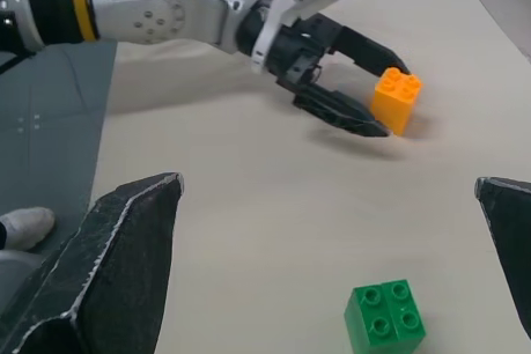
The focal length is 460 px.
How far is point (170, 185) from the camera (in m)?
0.10
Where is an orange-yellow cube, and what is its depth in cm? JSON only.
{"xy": [396, 98], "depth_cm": 34.7}
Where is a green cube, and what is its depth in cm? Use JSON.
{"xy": [388, 323], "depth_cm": 22.9}
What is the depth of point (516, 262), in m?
0.09
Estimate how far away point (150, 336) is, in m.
0.08
